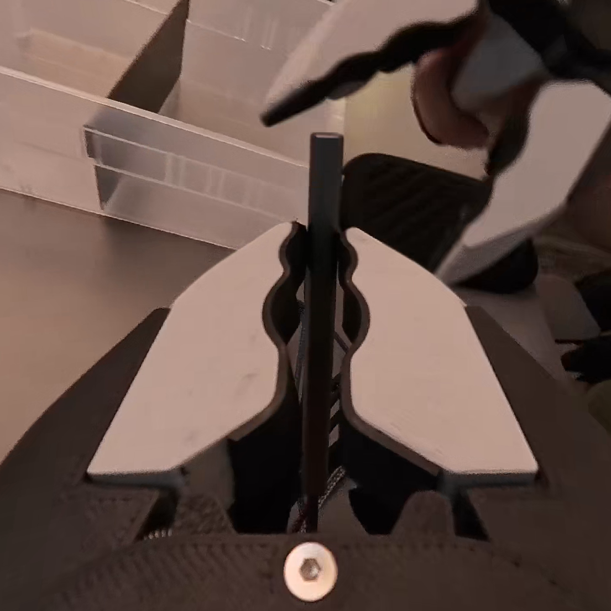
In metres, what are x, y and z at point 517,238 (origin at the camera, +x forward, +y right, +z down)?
(0.145, 0.071, -0.024)

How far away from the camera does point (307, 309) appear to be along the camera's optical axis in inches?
5.33

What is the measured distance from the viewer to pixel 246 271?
10.6cm

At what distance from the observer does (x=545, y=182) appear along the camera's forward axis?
0.142m

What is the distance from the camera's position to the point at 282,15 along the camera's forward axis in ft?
1.153

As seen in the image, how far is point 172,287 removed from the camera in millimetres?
287

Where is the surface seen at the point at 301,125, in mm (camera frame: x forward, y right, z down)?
(406, -4, -175)

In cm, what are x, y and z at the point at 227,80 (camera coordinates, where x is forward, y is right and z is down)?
(39.7, -7.3, -21.4)

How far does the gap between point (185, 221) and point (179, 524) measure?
0.255 metres

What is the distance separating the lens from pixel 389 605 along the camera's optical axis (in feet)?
0.166

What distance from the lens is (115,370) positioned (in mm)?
83

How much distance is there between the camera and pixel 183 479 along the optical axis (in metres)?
0.067

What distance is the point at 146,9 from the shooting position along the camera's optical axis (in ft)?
1.162
